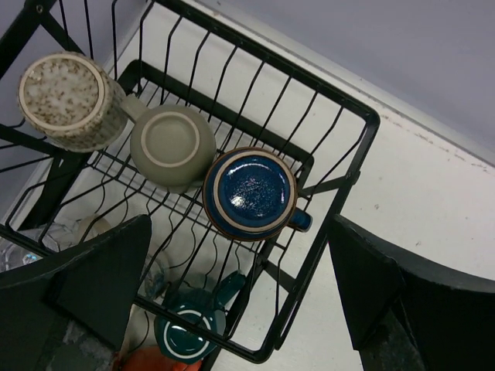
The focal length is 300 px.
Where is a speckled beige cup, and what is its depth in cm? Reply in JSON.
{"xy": [69, 100], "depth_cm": 21.8}
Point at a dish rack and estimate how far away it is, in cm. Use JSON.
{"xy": [186, 56], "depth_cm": 47.8}
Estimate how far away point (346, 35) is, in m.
0.453
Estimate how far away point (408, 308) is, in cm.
6.7
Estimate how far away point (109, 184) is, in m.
0.427
